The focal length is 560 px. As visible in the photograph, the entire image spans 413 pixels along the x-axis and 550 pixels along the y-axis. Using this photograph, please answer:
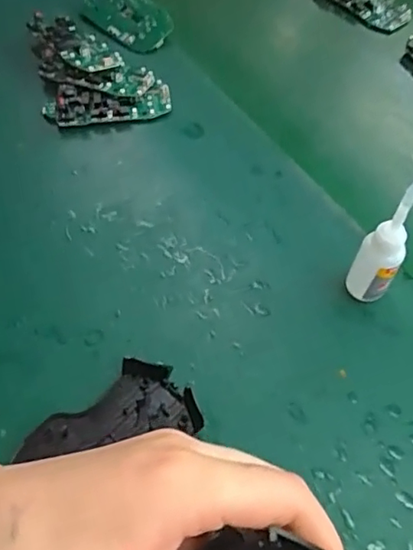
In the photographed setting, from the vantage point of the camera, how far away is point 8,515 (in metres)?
0.185

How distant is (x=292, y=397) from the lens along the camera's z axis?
32.9 cm

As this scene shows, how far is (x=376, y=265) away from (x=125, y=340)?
0.153 meters

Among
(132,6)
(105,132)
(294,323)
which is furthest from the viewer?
(132,6)

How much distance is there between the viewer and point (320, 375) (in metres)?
0.334

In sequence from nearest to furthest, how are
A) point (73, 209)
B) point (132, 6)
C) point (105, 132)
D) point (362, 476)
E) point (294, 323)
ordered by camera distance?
point (362, 476)
point (294, 323)
point (73, 209)
point (105, 132)
point (132, 6)

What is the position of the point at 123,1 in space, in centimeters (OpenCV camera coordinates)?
(-7.3, -24.1, 47.9)

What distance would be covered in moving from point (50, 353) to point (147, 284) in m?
0.074

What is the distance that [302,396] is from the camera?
1.081 feet

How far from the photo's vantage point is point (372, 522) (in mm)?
297

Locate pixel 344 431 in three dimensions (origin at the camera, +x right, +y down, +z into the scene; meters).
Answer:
(0.076, 0.087, 0.320)

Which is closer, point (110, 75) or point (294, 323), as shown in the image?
point (294, 323)

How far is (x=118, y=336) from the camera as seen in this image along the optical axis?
0.341 meters

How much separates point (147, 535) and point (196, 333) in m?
0.172

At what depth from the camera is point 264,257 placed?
0.371 m

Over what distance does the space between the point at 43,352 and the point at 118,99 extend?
20.9cm

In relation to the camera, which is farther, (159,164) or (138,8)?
(138,8)

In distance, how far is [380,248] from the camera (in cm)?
31.7

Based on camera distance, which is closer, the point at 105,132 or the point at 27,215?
the point at 27,215

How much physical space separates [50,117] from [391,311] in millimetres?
288

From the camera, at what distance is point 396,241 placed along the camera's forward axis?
311mm

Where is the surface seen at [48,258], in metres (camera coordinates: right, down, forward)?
(-0.105, -0.011, 0.366)

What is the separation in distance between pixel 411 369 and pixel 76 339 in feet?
0.652
